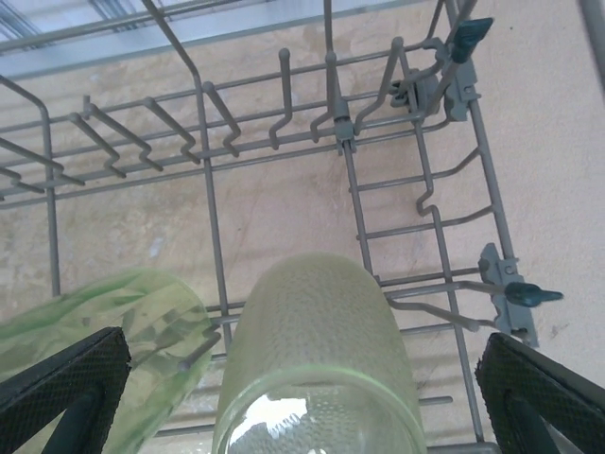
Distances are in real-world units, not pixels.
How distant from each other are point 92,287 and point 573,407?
27.7 cm

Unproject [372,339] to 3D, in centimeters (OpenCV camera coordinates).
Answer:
(2.2, 3.5, 11.3)

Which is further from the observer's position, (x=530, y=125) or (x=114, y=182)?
(x=114, y=182)

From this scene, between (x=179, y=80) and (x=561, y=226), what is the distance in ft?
0.976

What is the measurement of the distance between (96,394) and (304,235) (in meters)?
0.189

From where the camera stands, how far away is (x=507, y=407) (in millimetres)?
84

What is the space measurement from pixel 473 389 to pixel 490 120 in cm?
18.0

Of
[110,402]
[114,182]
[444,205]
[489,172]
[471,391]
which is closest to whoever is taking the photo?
[110,402]

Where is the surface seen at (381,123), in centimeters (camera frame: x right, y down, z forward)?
(4.8, -6.0, 22.2)

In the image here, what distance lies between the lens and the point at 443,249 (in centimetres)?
20.9

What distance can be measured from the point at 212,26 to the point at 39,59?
157 mm

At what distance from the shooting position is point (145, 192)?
0.280 m

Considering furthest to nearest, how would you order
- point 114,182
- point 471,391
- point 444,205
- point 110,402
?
point 114,182
point 444,205
point 471,391
point 110,402

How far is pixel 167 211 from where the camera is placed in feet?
0.907

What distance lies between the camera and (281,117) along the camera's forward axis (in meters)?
0.277

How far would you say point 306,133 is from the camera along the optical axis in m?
0.262

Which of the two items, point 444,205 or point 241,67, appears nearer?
point 444,205

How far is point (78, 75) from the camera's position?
30.3cm

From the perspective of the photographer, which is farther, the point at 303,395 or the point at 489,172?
the point at 489,172

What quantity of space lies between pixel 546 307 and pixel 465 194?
0.294 feet

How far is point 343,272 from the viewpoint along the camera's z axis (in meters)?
0.150

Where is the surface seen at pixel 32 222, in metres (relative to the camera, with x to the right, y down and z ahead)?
(-0.207, -0.002, 0.286)

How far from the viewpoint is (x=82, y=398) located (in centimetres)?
8.2
